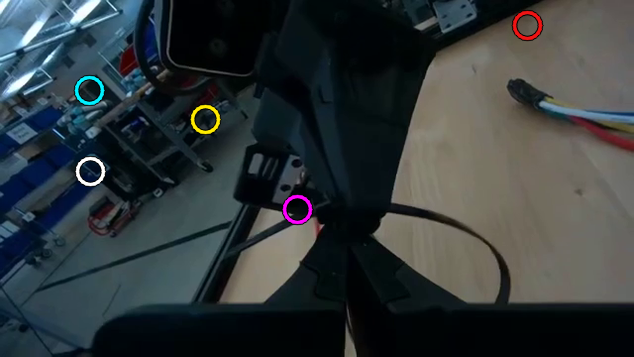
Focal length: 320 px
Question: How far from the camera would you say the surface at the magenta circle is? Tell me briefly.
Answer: About 0.2 m.

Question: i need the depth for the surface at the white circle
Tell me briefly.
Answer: 3.3 m, roughly.

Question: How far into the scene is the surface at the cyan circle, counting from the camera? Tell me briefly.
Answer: It's roughly 4.3 m from the lens.

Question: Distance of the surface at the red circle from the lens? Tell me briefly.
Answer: It's roughly 0.4 m from the lens.

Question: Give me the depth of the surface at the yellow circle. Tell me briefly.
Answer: About 3.9 m from the camera.

